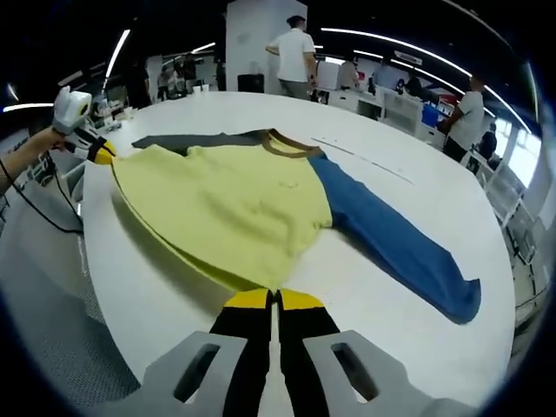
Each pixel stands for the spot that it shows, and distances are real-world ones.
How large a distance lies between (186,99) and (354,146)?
52.11 inches

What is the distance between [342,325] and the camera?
0.470 ft

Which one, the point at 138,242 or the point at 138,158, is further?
the point at 138,158

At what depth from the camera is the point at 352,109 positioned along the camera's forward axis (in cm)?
186.8

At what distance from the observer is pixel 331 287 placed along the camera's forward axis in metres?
0.175

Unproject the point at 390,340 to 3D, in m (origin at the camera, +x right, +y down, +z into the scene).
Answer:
(0.117, 0.134, 0.122)

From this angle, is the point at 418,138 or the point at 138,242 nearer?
the point at 138,242

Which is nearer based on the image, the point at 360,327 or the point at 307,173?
the point at 360,327

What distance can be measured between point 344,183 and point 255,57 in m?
3.000

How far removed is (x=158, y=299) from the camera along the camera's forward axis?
15.0 centimetres

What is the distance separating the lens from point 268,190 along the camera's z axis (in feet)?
0.920

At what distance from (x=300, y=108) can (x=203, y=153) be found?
61.2 centimetres

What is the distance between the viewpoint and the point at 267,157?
14.40 inches

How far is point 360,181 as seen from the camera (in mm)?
331

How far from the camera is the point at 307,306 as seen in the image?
86 mm

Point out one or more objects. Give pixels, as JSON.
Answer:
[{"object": "shirt", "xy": [227, 205]}]

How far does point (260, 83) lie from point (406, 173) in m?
2.697

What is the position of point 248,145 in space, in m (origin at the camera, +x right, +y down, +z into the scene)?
(-0.063, -0.148, 0.407)
